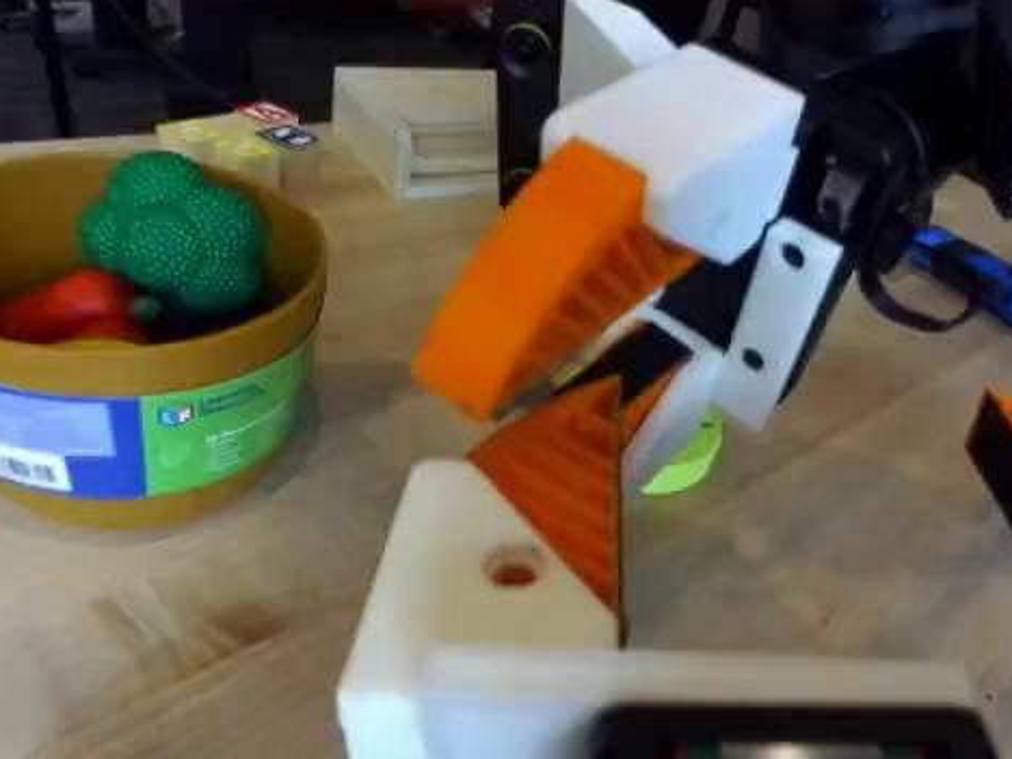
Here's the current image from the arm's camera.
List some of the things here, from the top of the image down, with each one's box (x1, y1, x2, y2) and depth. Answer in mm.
green toy broccoli: [80, 151, 266, 316], 308 mm
yellow-green round object: [642, 409, 722, 495], 397 mm

